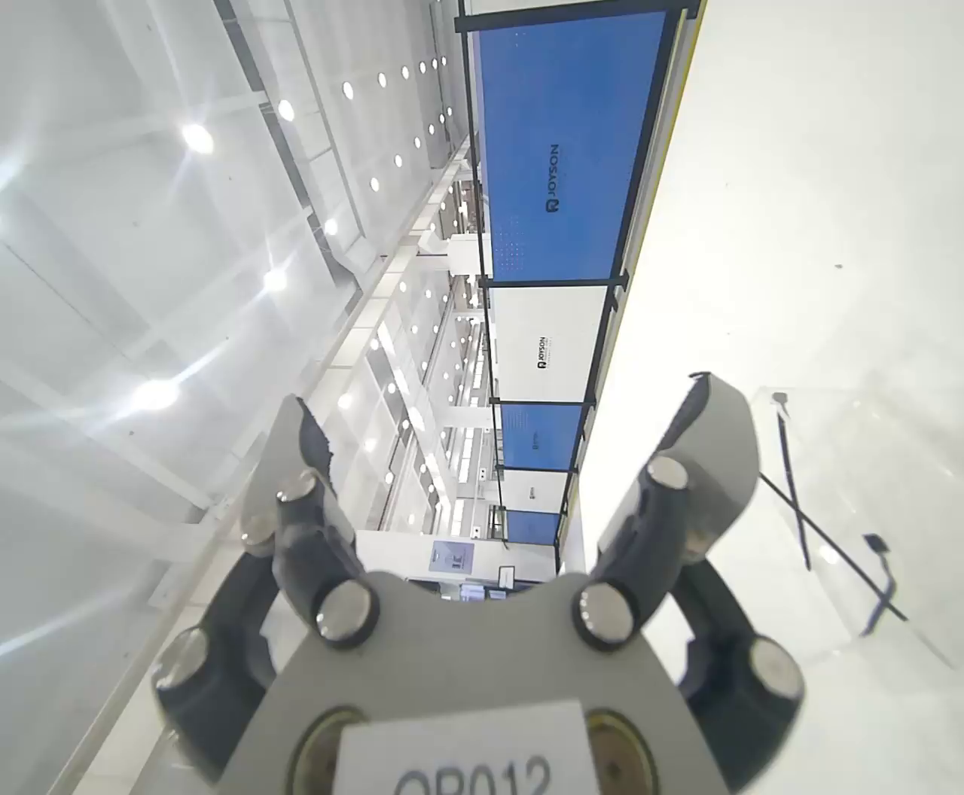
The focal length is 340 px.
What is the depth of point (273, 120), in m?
2.938
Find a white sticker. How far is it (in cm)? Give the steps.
Pixel: (462, 747)
Opposite edges: (339, 747), (590, 747)
Apparent size = 590 - 339 = 251 px
Real size ≈ 3.3 cm
Distance = focal length * real size / apparent size = 340 * 3.3 / 251 = 4.5 cm
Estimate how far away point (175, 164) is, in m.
2.281
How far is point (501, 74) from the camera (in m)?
1.653
